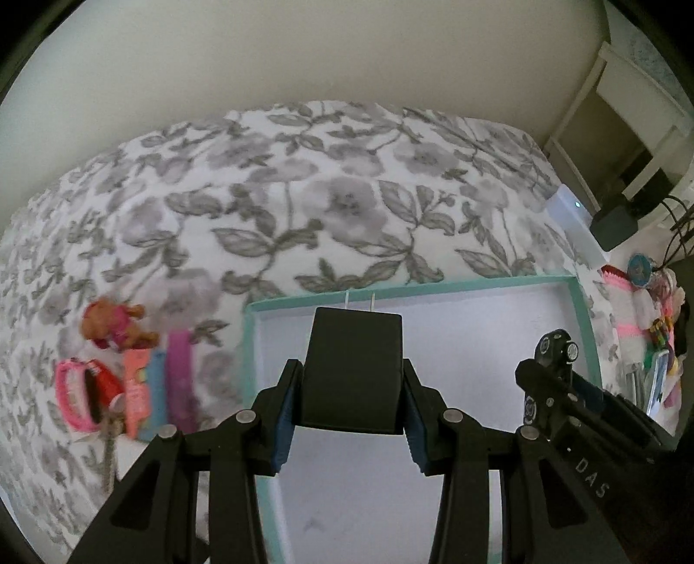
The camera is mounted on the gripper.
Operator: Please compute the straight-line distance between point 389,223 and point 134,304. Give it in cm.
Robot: Somewhere around 24.0 centimetres.
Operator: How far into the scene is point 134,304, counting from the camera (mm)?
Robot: The camera is 182 millimetres from point 134,304.
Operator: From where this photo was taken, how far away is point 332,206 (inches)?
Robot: I'd say 8.7 inches.
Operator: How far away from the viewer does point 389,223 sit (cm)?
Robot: I'd say 22.2 centimetres.
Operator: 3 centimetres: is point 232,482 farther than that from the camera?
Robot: yes
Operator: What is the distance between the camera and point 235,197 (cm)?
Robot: It's about 21.1 centimetres away.
